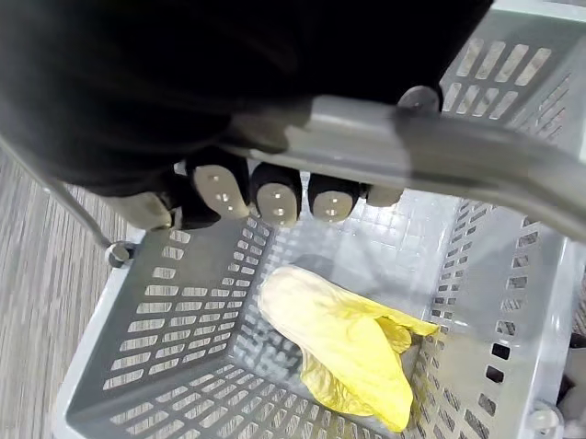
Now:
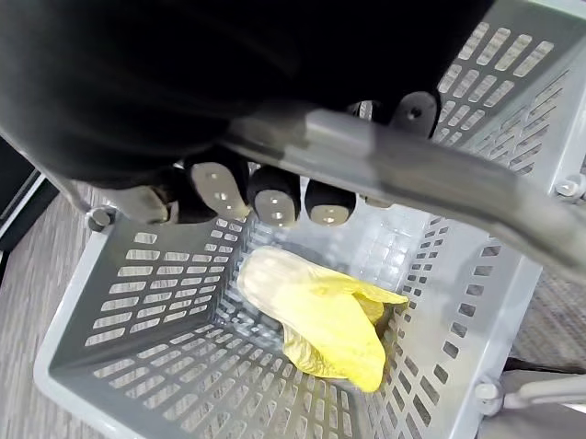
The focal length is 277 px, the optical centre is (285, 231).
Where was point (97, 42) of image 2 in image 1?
on the gripper
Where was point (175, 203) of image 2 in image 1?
on the gripper
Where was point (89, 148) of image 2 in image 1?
on the gripper
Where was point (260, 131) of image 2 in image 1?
on the gripper
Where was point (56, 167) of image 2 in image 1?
on the gripper
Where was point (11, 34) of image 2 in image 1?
on the gripper
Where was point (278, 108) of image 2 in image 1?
on the gripper
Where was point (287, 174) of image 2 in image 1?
on the gripper
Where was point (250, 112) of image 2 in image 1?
on the gripper
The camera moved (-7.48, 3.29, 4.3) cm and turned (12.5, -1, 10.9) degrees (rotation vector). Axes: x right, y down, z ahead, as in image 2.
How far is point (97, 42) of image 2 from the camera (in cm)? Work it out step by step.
Match in image 1: it moves with the camera, so can't triangulate
Estimated depth ~ 4.1 cm
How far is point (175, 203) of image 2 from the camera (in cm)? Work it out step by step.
Match in image 1: it moves with the camera, so can't triangulate
Estimated depth ~ 8.9 cm
